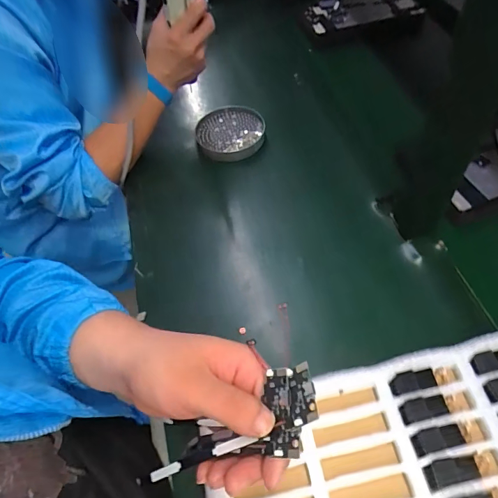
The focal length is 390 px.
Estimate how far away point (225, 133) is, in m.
0.633
